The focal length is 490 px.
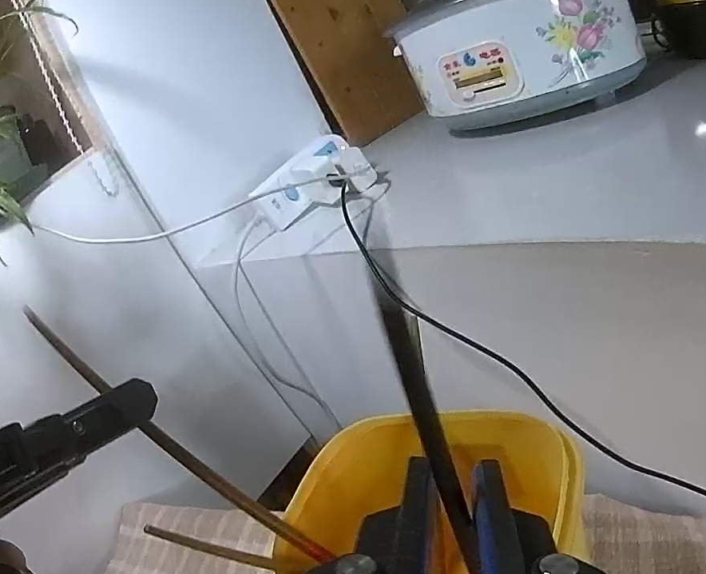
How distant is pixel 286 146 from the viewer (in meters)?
0.702

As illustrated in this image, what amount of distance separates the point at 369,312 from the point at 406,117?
1.717 feet

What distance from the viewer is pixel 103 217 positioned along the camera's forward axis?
0.542 m

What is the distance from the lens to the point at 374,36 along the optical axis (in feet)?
2.544

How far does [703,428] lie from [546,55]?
0.335 metres

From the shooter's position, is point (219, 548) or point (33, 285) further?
point (33, 285)

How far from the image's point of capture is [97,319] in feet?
1.774

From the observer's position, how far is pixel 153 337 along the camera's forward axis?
23.17 inches

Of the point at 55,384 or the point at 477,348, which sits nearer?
the point at 477,348

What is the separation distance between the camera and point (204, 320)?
635mm

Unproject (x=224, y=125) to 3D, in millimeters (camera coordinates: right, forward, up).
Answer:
(-181, 636, 221)

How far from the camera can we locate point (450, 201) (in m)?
0.364

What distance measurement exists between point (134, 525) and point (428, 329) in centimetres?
45.2

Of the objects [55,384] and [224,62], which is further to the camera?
[224,62]

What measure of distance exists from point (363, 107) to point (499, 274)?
56.1cm

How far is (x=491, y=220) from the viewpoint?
0.979 feet

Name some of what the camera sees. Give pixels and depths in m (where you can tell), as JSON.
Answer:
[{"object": "flowered rice cooker", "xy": [517, 42], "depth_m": 0.384}, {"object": "black cable", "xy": [596, 442]}, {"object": "power strip", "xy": [315, 178], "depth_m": 0.483}, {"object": "dark chopstick", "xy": [407, 362]}, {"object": "yellow tub", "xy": [541, 434], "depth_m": 0.202}]

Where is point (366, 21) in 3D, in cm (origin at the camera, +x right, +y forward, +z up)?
(0.5, 76.3, 46.0)
